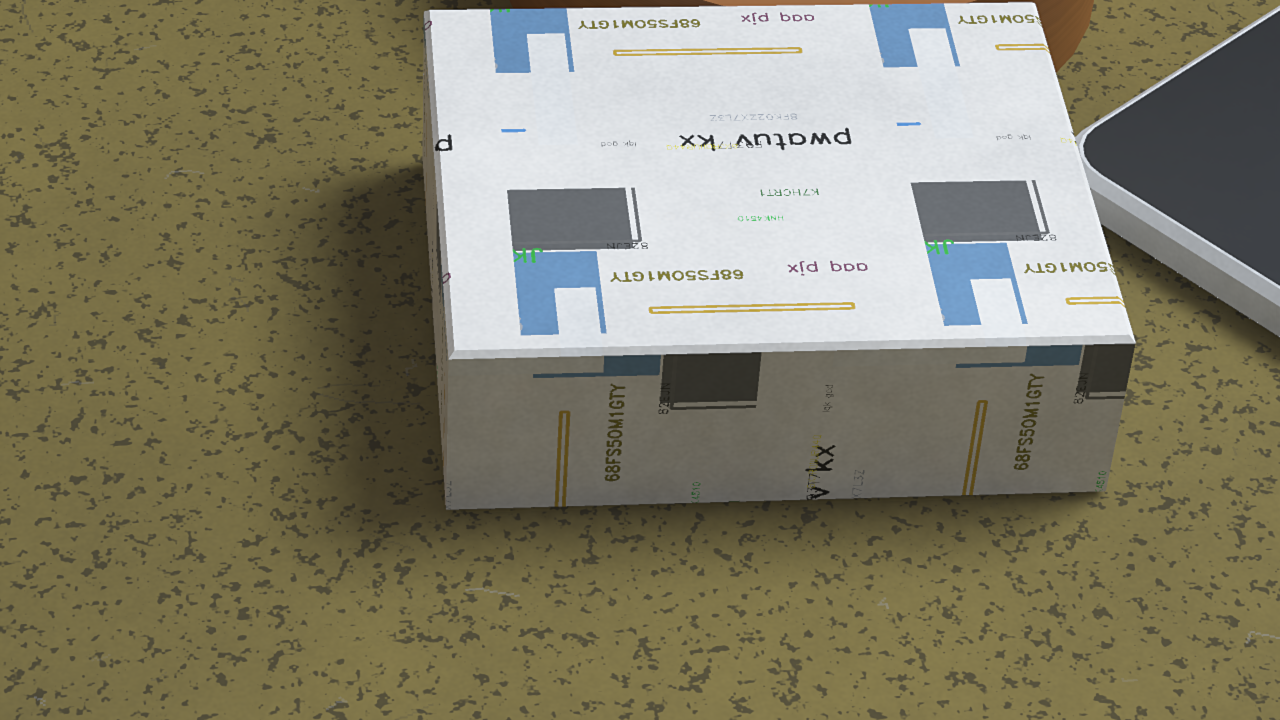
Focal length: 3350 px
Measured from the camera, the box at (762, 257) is 44 cm away.
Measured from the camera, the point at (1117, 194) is 49 cm away.
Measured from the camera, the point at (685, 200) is 45 cm away.
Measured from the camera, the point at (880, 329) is 43 cm away.
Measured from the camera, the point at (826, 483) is 45 cm away.
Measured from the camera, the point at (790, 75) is 47 cm away.
